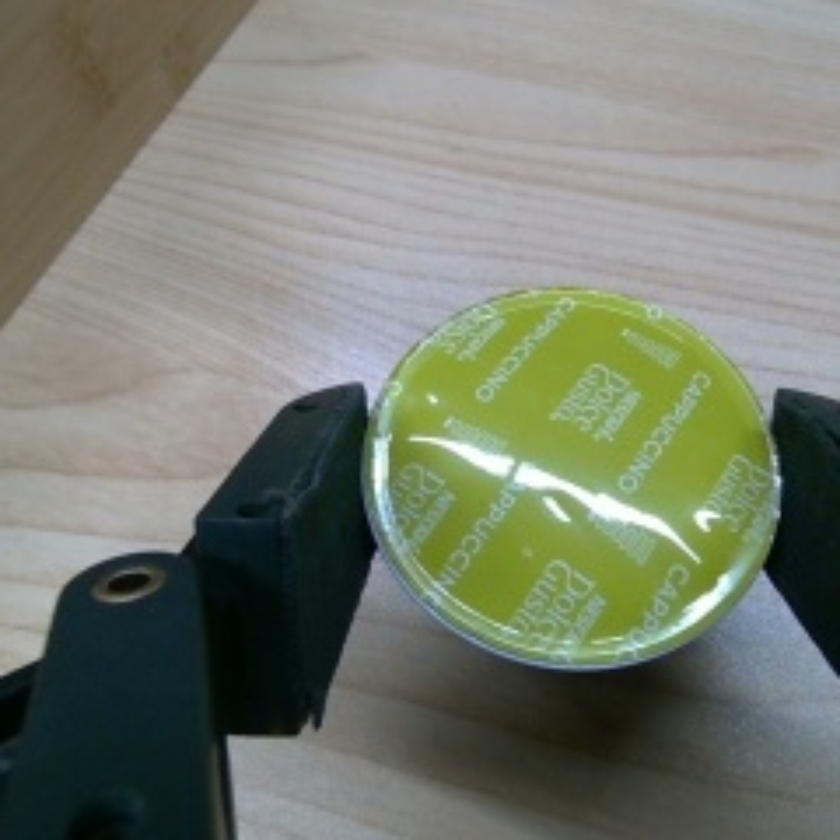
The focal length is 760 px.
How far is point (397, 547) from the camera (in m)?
0.084
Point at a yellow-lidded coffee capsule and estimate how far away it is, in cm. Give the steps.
Location: (572, 481)
Edge pixels: (365, 479), (775, 479)
Apparent span = 775 - 365 = 410 px
True span ≈ 4.6 cm
Depth = focal length * true span / apparent span = 760 * 4.6 / 410 = 8.5 cm
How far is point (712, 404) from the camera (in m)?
0.088
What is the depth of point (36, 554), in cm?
13.6
